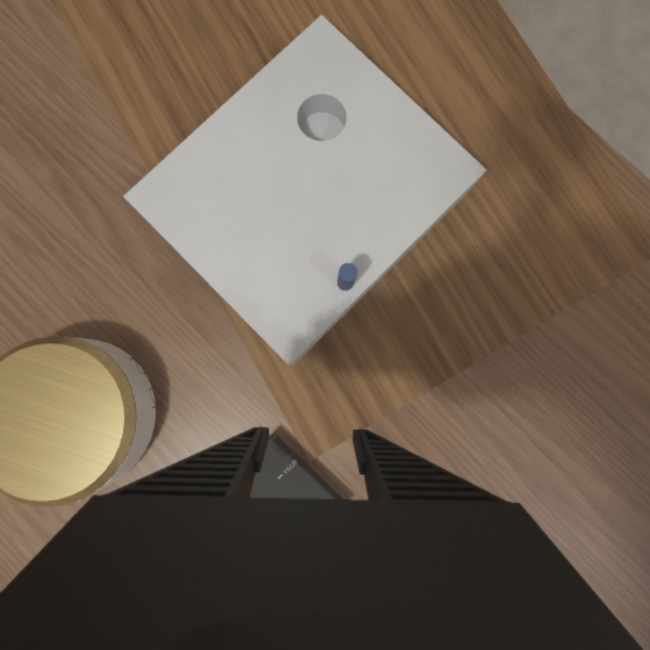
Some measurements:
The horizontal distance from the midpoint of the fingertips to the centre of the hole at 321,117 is 16.0cm.
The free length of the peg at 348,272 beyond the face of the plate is 2.5cm.
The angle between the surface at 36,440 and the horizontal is 0°.
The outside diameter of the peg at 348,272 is 0.9cm.
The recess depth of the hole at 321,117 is 1.7cm.
